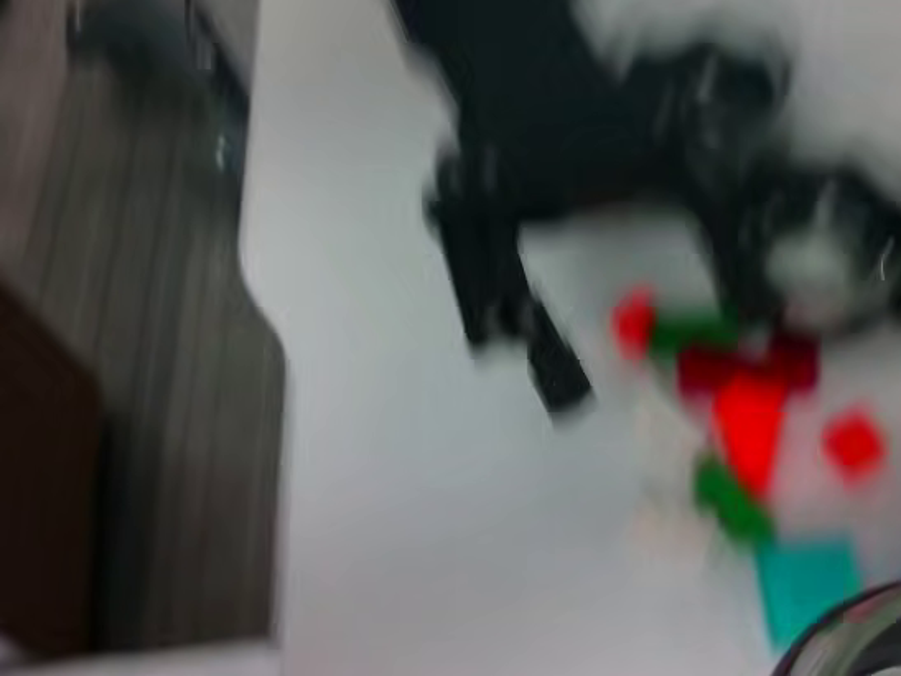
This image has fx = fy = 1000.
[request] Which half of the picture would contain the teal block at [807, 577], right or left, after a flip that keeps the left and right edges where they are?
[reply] right
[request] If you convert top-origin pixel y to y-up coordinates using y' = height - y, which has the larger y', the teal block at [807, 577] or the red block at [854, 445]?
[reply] the red block
